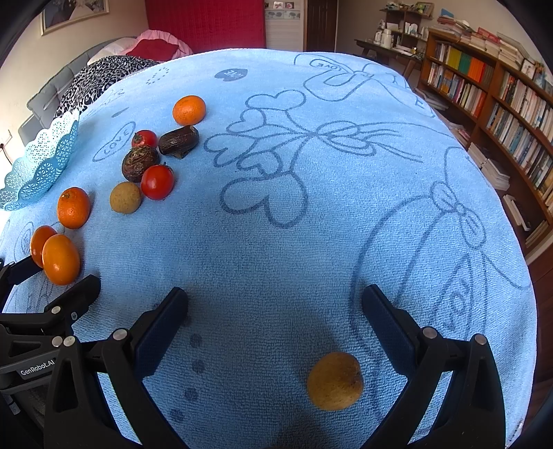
Question: Guess how far point (311, 160) is from the lens.
Answer: 7 inches

Question: Need the closer of point (142, 128) and point (236, 334) to the camera.
Answer: Point (236, 334)

Question: Is it the case that point (374, 168) lies farther from the camera than point (166, 82)?
Answer: Nope

